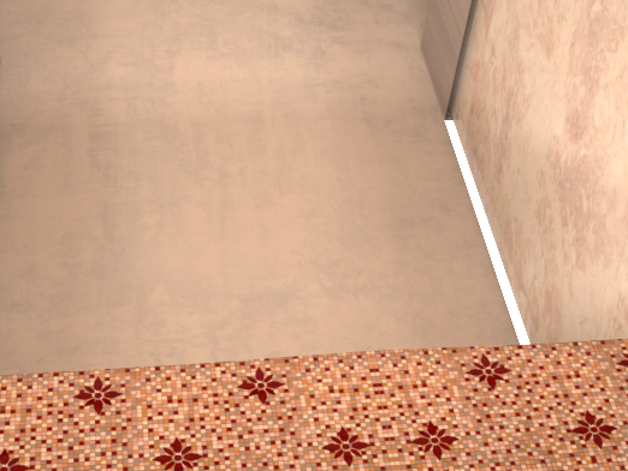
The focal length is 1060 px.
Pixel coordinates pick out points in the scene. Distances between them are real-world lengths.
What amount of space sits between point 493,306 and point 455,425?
14.9 feet

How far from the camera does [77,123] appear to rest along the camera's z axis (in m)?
9.20

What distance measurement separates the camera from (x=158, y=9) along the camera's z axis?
10473 millimetres

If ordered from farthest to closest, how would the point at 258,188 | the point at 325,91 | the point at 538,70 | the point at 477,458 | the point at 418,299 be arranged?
the point at 325,91 → the point at 258,188 → the point at 418,299 → the point at 538,70 → the point at 477,458

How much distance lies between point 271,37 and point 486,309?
12.2ft

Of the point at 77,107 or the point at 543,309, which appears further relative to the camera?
the point at 77,107

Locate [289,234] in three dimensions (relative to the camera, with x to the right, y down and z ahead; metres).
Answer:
(-0.20, 0.00, 8.45)

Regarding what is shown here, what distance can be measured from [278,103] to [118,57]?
158cm

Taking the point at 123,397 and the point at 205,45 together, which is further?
the point at 205,45

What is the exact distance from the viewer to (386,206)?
28.8 ft

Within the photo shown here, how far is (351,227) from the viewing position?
337 inches

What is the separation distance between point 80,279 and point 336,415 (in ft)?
15.4

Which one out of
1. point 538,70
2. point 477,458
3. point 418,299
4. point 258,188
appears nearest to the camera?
point 477,458

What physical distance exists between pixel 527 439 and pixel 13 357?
470 centimetres

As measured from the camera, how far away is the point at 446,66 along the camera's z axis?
9491mm

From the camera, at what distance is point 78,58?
32.3ft

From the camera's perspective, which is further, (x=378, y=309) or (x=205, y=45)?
(x=205, y=45)

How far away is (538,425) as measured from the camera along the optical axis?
145 inches

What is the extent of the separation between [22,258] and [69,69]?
2.38m

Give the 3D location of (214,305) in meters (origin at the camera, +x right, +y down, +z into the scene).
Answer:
(-0.74, 0.52, 7.86)

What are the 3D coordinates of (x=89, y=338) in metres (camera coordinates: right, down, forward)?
(-1.62, 0.74, 7.54)

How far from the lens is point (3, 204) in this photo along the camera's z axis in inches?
332

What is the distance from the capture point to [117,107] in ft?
30.8
